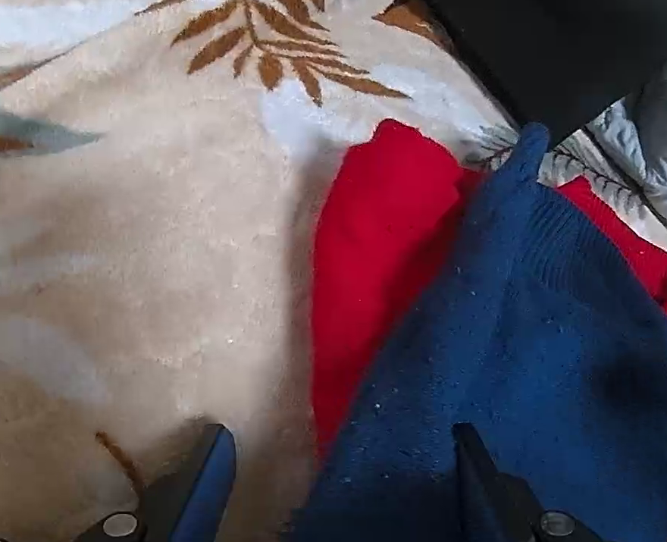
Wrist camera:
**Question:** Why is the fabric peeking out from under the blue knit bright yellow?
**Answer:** It's red, not yellow

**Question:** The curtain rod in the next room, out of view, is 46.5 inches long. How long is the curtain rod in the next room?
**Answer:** The curtain rod in the next room is 46.5 inches long.

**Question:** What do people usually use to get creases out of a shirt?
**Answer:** An iron

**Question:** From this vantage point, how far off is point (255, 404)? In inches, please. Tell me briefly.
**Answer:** I'd say 4.9 inches.

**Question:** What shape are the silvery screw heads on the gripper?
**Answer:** Round

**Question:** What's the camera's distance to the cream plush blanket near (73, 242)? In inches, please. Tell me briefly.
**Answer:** It's 4.5 inches away.

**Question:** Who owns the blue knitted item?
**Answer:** Can't tell from the photo

